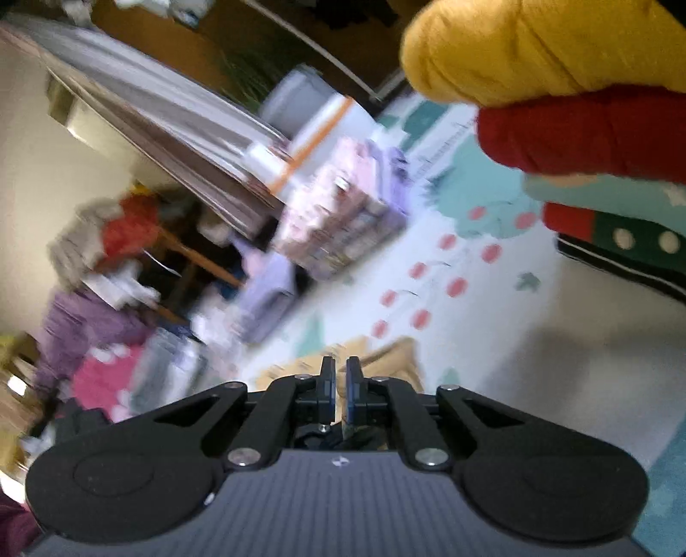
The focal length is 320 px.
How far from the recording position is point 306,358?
48.3cm

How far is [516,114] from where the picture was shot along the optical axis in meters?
0.129

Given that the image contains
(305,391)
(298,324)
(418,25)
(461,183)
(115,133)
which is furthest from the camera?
(115,133)

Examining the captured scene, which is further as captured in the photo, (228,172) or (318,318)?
(228,172)

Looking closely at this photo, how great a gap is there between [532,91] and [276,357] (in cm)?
57.4

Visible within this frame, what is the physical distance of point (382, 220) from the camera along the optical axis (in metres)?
0.463

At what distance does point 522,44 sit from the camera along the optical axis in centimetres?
7.6

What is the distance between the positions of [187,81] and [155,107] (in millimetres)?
168

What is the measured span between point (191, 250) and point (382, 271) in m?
0.984

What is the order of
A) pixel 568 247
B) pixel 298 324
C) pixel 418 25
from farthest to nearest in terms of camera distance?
pixel 298 324
pixel 568 247
pixel 418 25

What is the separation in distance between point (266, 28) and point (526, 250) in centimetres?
143.4

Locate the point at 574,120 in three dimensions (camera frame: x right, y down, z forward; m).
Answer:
(0.107, -0.075, 0.099)

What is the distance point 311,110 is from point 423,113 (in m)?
0.519

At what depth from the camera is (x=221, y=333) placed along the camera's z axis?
43.78 inches

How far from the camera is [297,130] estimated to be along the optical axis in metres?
1.095

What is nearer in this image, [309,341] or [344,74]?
[309,341]

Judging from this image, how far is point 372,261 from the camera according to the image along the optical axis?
0.498 metres

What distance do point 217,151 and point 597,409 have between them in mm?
1194

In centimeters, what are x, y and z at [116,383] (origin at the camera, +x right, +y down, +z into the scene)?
(-91.1, 39.8, 105.5)

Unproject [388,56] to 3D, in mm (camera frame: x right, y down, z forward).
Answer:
(223, -1004, 1112)

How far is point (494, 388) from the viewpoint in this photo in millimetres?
219

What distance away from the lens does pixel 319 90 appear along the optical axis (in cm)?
105.3

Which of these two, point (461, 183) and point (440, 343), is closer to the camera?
point (440, 343)
